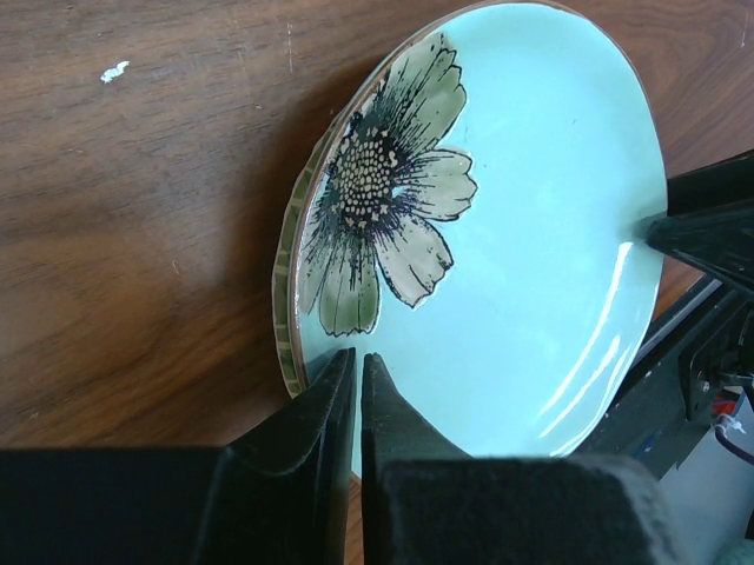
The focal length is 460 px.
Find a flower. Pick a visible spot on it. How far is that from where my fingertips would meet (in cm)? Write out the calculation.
Where the fingertips would meet: at (359, 362), depth ≈ 14.8 cm
Flower: at (391, 181), depth ≈ 15.3 cm
Forward = object depth − fingertip depth = 15.3 − 14.8 = 0.5 cm
Right of the fingertips ≈ 1.0 cm
Down from the fingertips ≈ -5.9 cm
Total distance = √(forward² + right² + down²) = √(0.5² + 1.0² + (-5.9)²) = 6.0 cm
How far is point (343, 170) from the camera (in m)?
0.134
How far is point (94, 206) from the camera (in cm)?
12.7
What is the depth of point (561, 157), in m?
0.195
